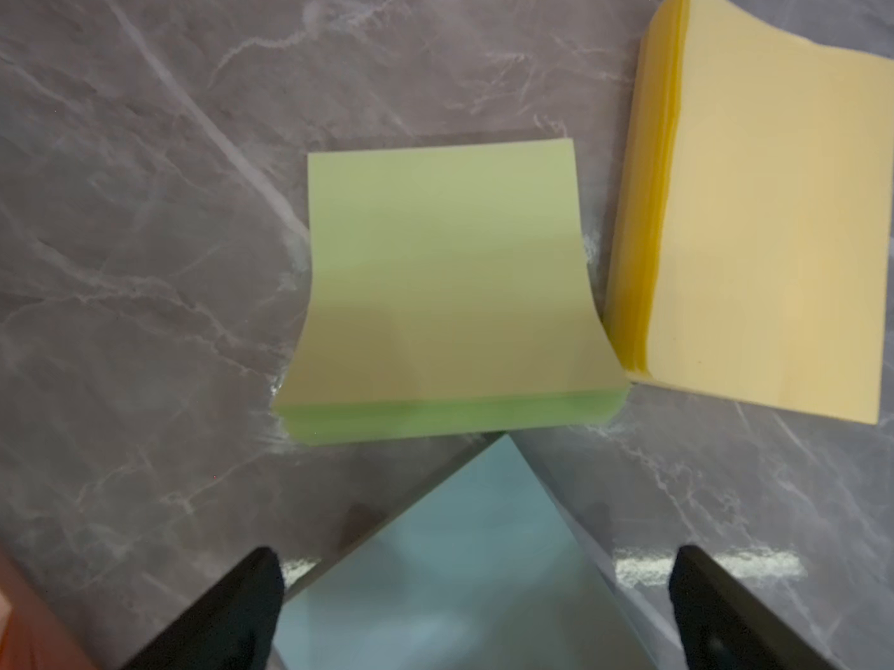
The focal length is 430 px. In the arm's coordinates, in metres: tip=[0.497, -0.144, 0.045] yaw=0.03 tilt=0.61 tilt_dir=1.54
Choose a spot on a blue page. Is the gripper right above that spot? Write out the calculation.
Blue page: at (464, 616)
Spot straight below the gripper: (477, 546)
Offset right in the image ~ -0.003 m
Offset up in the image ~ -0.016 m
Image right, in the arm's axes = (cos(yaw), sin(yaw)) = (cos(0.03), sin(0.03)) = (1.000, 0.030)
Image up, in the arm's axes = (-sin(yaw), cos(yaw)) = (-0.030, 1.000)
Move = offset right * image right + offset up * image up = -0.003 * (1.000, 0.030) + (-0.016) * (-0.030, 1.000) = (-0.003, -0.016) m
Goal = tip + move = (0.497, -0.144) + (-0.003, -0.016) = (0.494, -0.160) m
Length of the move = sqrt((-0.003)**2 + (-0.016)**2) = 0.016 m
Lined up (within 0.02 m)? 0.016 < 0.02, so yes
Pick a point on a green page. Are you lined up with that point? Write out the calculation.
Green page: at (460, 269)
Spot straight below the gripper: (477, 546)
Offset right in the image ~ -0.004 m
Offset up in the image ~ 0.068 m
Image right, in the arm's axes = (cos(yaw), sin(yaw)) = (cos(0.03), sin(0.03)) = (1.000, 0.030)
Image up, in the arm's axes = (-sin(yaw), cos(yaw)) = (-0.030, 1.000)
Move = offset right * image right + offset up * image up = -0.004 * (1.000, 0.030) + 0.068 * (-0.030, 1.000) = (-0.006, 0.068) m
Goal = tip + move = (0.497, -0.144) + (-0.006, 0.068) = (0.491, -0.076) m
Length of the move = sqrt((-0.006)**2 + 0.068**2) = 0.068 m
Lined up (within 0.02 m)? 0.068 >= 0.02, so no
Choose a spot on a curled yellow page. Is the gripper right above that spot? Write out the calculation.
Curled yellow page: at (761, 291)
Spot straight below the gripper: (477, 546)
Offset right in the image ~ 0.078 m
Offset up in the image ~ 0.062 m
Image right, in the arm's axes = (cos(yaw), sin(yaw)) = (cos(0.03), sin(0.03)) = (1.000, 0.030)
Image up, in the arm's axes = (-sin(yaw), cos(yaw)) = (-0.030, 1.000)
Move = offset right * image right + offset up * image up = 0.078 * (1.000, 0.030) + 0.062 * (-0.030, 1.000) = (0.076, 0.064) m
Goal = tip + move = (0.497, -0.144) + (0.076, 0.064) = (0.573, -0.080) m
Length of the move = sqrt(0.076**2 + 0.064**2) = 0.099 m
Lined up (within 0.02 m)? 0.099 >= 0.02, so no
